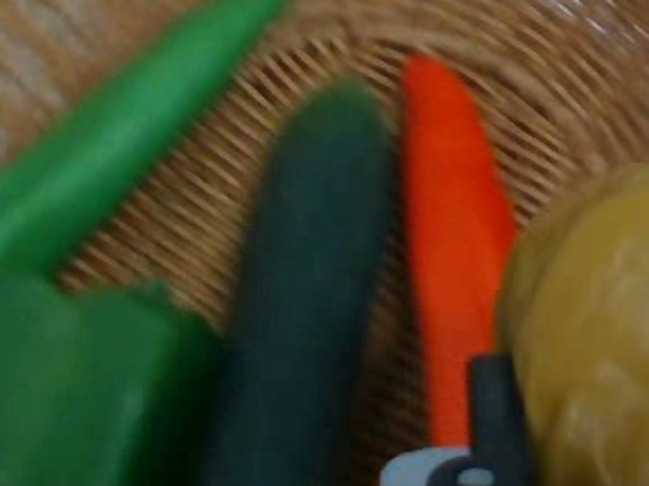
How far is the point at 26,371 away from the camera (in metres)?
0.354

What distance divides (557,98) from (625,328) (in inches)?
9.57

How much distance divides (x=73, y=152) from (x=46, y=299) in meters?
0.054

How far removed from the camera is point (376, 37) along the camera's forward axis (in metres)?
0.417

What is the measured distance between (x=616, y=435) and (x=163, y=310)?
205mm

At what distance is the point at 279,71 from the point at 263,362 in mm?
110

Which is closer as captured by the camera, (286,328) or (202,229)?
(286,328)

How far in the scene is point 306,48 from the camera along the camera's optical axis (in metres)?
0.421

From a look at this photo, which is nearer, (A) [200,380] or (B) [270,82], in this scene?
(A) [200,380]

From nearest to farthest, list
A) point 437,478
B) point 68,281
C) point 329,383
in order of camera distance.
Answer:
point 437,478
point 329,383
point 68,281

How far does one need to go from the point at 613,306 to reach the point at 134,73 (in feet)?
0.866

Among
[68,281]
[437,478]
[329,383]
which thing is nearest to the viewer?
[437,478]

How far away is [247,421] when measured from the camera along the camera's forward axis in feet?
1.121

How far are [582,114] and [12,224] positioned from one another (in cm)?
16.4

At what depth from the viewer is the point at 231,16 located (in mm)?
412

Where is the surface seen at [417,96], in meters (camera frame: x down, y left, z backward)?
(-0.043, -0.027, -0.399)

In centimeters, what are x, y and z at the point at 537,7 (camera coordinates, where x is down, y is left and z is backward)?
(-6.9, -6.2, -39.6)

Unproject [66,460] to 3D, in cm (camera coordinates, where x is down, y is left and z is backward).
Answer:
(5.3, 6.2, -34.0)

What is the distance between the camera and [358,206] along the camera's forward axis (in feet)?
1.235

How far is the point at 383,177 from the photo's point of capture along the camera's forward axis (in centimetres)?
38.6

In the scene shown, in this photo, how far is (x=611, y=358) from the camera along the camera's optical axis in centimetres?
16.1

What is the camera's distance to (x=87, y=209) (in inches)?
15.70
